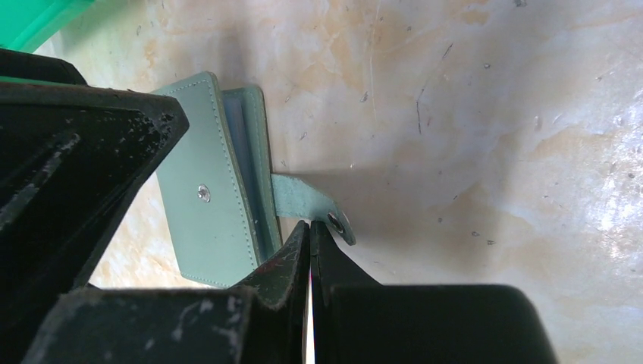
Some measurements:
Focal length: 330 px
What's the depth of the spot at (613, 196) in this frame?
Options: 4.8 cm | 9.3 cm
9.3 cm
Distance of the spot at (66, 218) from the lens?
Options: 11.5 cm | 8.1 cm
8.1 cm
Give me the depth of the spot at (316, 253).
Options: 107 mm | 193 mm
107 mm
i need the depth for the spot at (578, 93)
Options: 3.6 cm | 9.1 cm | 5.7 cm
9.1 cm
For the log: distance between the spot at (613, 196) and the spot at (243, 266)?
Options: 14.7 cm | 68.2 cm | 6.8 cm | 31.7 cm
14.7 cm
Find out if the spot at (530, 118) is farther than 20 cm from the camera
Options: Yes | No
No
